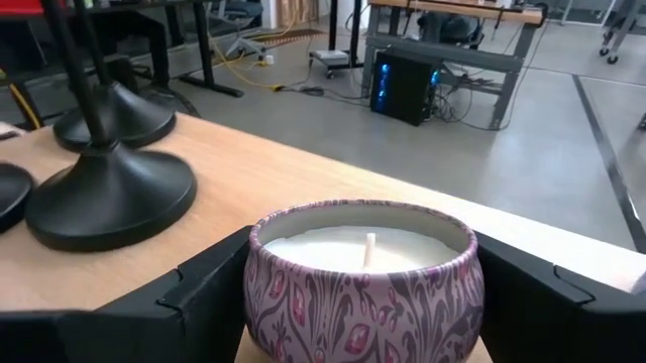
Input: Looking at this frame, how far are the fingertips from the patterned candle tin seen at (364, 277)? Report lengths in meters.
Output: 0.045 meters
